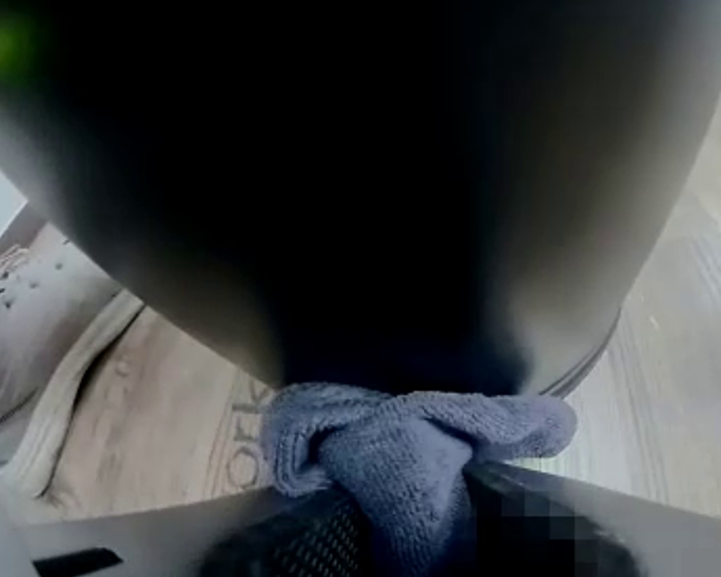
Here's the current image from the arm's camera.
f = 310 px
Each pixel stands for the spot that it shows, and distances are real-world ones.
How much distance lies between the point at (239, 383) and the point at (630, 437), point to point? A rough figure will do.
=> Around 0.20 m
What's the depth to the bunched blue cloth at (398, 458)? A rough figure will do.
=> Around 0.07 m
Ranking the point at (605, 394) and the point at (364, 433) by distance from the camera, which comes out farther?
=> The point at (605, 394)
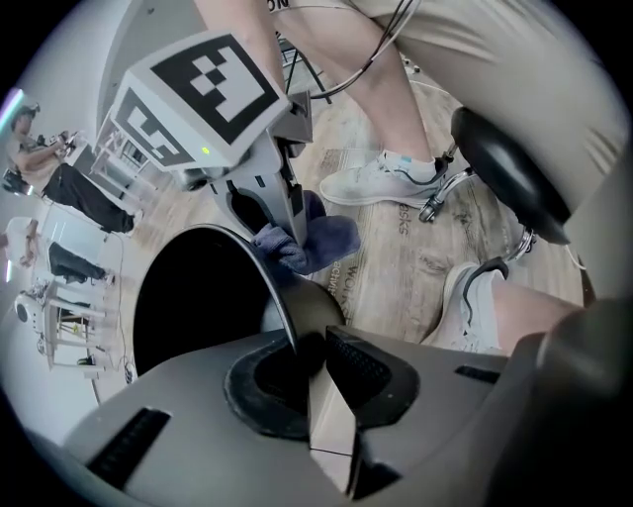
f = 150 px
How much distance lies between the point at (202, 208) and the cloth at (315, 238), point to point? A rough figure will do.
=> Around 0.66 m
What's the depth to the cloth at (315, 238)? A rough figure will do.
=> Around 0.18 m
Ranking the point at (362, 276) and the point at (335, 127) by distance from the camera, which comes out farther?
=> The point at (335, 127)
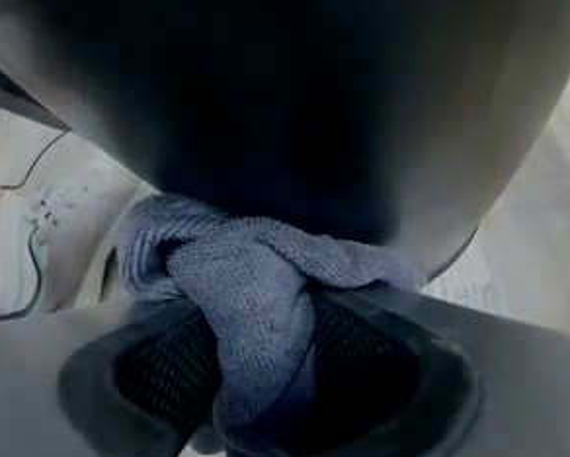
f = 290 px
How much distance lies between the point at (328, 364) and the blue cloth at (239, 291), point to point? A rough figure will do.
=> Around 0.04 m
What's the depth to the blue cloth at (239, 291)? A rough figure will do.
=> Around 0.09 m
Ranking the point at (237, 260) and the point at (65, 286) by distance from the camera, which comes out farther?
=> The point at (65, 286)
